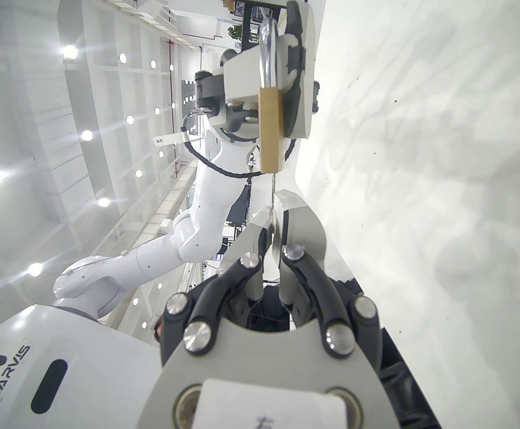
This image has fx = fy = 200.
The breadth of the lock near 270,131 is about 10 mm.
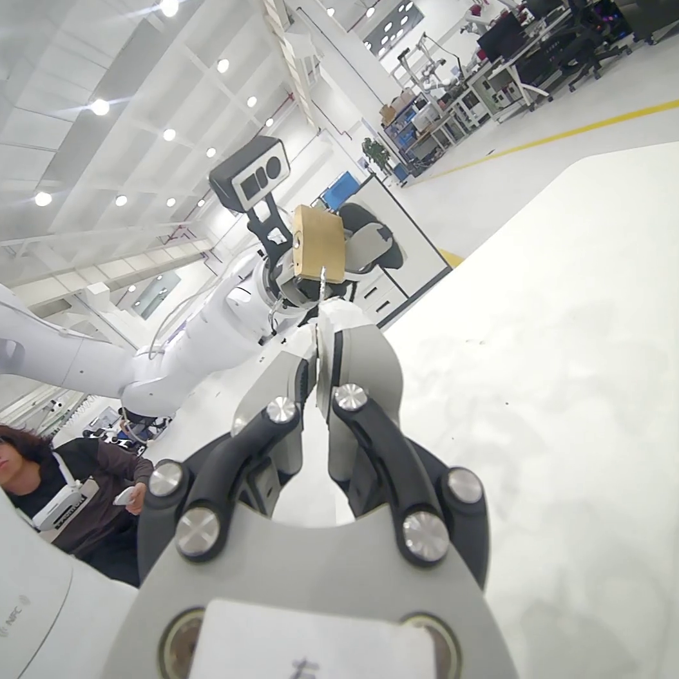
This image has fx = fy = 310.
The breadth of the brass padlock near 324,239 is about 43 mm.
